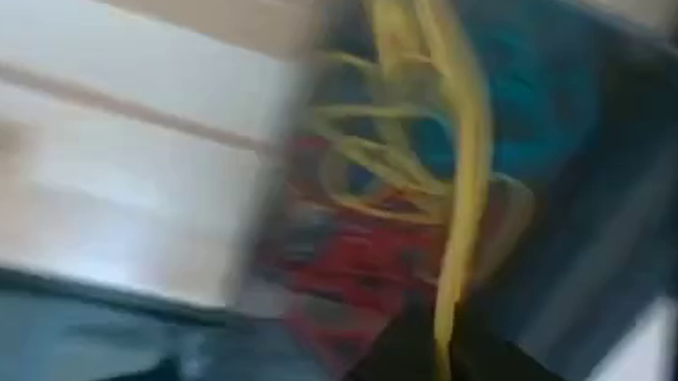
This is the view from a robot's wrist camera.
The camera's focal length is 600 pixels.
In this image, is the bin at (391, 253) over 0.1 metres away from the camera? Yes
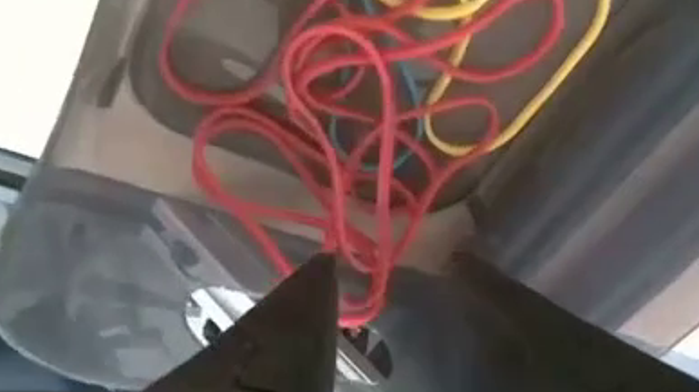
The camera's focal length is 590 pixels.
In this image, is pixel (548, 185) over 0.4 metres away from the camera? No
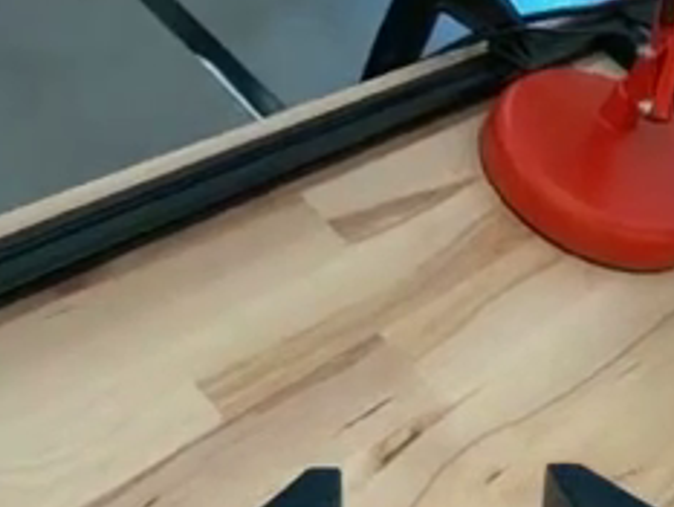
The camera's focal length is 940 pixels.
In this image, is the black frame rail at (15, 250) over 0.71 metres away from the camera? No
